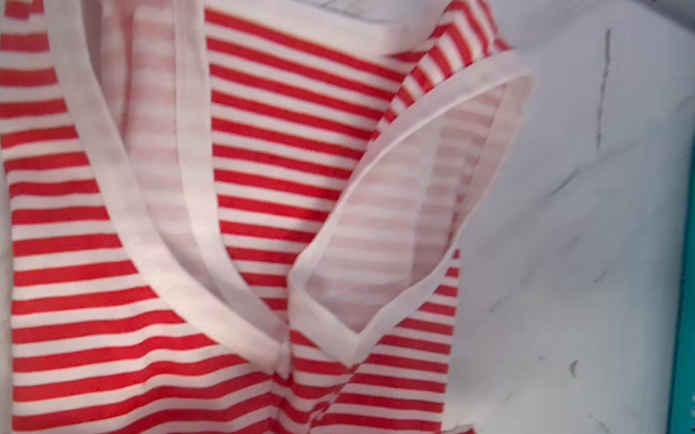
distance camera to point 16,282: 143 millimetres
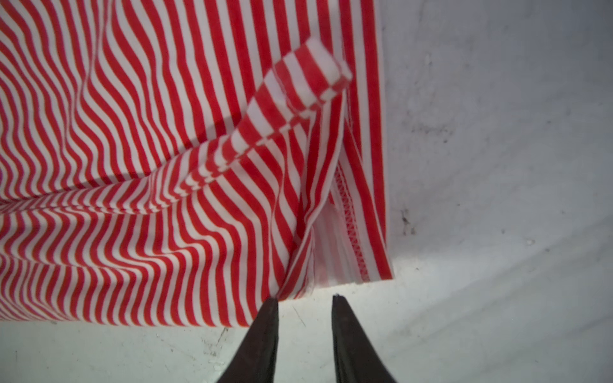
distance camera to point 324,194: 100 millimetres
